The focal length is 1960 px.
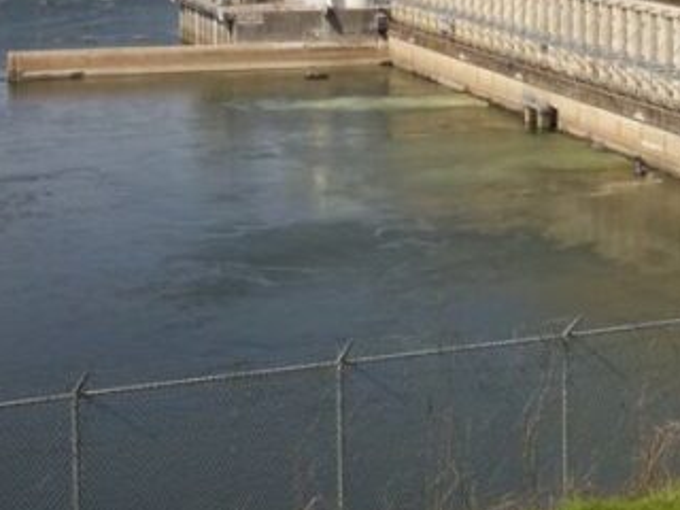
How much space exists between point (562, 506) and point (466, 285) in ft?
57.6

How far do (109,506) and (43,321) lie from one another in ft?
36.7

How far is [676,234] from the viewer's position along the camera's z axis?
3846 centimetres

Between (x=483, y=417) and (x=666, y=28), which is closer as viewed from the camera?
(x=483, y=417)

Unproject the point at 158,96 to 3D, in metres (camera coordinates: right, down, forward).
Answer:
(-5.52, -4.84, 60.32)

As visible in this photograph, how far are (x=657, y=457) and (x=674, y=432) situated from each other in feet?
6.87

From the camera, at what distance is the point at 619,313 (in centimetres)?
3117

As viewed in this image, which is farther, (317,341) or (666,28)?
(666,28)

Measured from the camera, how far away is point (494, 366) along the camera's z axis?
26.0 metres

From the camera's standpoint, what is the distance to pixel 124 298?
1294 inches

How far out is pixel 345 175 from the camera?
45245 mm

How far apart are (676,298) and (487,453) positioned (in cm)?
1162

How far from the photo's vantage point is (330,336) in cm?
2957

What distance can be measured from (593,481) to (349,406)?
190 inches

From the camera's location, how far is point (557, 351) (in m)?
26.6

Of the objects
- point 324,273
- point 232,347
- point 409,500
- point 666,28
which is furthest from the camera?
point 666,28

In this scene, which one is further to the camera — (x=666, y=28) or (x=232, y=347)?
(x=666, y=28)

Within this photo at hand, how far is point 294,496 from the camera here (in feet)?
66.9

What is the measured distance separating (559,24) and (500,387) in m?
34.1

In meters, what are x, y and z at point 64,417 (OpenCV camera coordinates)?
(-3.51, 2.07, 25.71)

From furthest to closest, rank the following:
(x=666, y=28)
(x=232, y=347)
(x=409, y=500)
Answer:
1. (x=666, y=28)
2. (x=232, y=347)
3. (x=409, y=500)

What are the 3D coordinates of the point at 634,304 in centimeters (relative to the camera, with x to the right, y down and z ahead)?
(480, 82, 3189)

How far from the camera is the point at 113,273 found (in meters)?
34.9
